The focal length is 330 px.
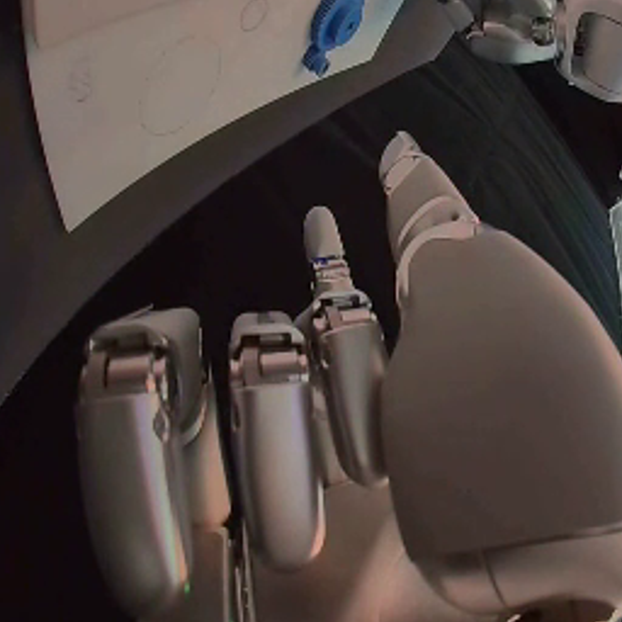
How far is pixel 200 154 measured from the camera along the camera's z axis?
0.288 m

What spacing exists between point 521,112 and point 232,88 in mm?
2246

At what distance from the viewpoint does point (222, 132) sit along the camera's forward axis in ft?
0.949

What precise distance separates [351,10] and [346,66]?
12.5 cm

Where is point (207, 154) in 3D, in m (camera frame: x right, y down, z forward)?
(-0.102, -0.115, 0.296)

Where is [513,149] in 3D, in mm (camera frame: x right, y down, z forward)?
(1050, -700, 1415)

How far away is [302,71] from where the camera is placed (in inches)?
11.69

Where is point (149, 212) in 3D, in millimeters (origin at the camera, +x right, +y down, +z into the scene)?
(-145, -65, 274)

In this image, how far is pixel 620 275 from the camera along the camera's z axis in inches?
59.91

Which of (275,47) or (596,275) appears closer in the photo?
(275,47)

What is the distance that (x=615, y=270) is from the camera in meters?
1.565

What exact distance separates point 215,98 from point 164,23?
8.4 centimetres

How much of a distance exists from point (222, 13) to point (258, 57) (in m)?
0.064

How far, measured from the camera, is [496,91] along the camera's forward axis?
5.370 ft

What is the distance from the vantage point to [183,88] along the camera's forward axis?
0.195 metres

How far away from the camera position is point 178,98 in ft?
0.648

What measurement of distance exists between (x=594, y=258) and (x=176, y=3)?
2.189 m

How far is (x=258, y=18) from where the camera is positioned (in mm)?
196

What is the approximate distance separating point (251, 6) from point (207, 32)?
0.034 m
